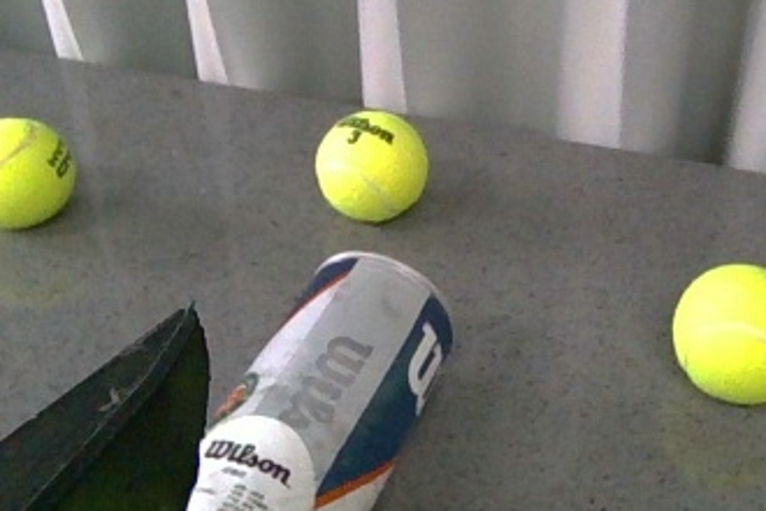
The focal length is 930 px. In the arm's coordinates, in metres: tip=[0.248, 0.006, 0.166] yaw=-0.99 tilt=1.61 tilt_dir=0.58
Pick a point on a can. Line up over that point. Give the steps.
Can: pixel (307, 484)
Where the gripper would land: below the image
Gap right in the image ≈ -0.083 m
Gap up in the image ≈ 0.161 m
Image right, in the arm's axes = (cos(yaw), sin(yaw)) = (cos(-0.99), sin(-0.99)) = (0.549, -0.836)
Image up, in the arm's axes = (-sin(yaw), cos(yaw)) = (0.836, 0.549)
Move = gap right × image right + gap up × image up = -0.083 × (0.549, -0.836) + 0.161 × (0.836, 0.549) = (0.089, 0.158) m
Goal = tip + move = (0.248, 0.006) + (0.089, 0.158) = (0.337, 0.164) m
Distance to move = √(0.089² + 0.158²) = 0.181 m
Lined up before the move (within 0.02 m)? 0.181 ≥ 0.02, so no
